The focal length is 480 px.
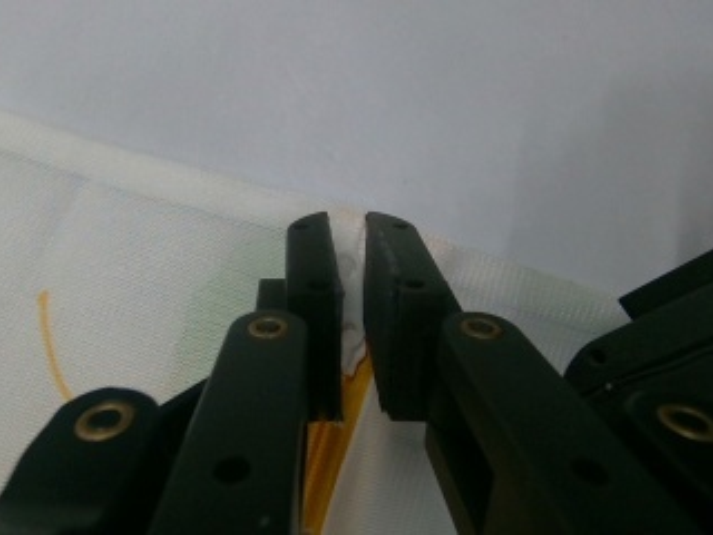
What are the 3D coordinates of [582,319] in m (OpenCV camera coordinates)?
(0.051, 0.012, 0.114)

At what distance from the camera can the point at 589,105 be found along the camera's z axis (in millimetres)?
140

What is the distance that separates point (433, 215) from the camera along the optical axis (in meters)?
0.122

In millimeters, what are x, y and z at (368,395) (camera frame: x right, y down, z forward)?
(2, 26, 100)

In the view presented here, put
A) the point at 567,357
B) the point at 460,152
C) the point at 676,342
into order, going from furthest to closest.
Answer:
the point at 460,152 > the point at 567,357 > the point at 676,342

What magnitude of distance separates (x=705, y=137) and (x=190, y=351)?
0.145 metres

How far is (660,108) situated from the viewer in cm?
14.1

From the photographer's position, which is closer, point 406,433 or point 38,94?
point 406,433

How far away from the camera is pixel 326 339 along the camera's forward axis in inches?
2.92

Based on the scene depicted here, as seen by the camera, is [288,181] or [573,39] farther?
[573,39]

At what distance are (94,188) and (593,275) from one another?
12.4 centimetres

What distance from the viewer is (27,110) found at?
0.402 feet

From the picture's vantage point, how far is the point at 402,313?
72 mm

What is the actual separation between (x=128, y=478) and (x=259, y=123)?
4.01 inches

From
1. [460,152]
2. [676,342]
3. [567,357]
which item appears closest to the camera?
[676,342]

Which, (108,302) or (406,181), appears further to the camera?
(406,181)

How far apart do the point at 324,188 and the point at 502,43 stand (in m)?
0.073

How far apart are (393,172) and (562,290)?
50 millimetres

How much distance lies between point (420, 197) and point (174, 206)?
6.1 centimetres

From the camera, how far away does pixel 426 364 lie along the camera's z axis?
2.88 inches

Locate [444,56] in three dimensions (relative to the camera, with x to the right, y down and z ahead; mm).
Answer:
(25, -61, 142)

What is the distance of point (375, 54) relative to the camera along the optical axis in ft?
0.463

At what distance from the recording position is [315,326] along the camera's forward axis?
2.90 inches
